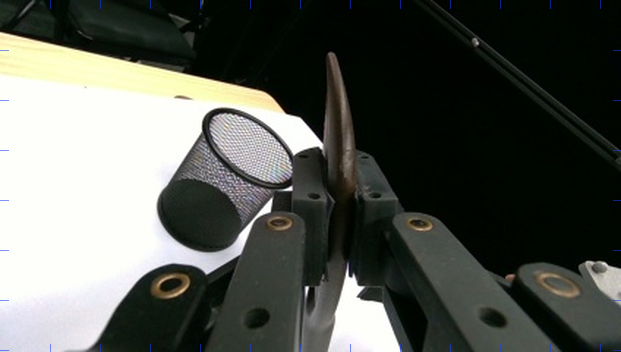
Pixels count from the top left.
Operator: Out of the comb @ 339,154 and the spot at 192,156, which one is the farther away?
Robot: the spot at 192,156
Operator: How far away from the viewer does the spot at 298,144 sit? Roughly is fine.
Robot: 22 inches
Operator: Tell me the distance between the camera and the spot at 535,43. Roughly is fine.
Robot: 36 inches
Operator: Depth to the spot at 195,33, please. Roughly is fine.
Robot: 46 inches
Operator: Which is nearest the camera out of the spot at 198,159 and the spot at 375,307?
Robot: the spot at 198,159
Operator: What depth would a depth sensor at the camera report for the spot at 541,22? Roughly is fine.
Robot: 36 inches
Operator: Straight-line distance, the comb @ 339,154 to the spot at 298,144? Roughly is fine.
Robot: 19 inches
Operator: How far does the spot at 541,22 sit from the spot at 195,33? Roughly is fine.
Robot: 44 inches
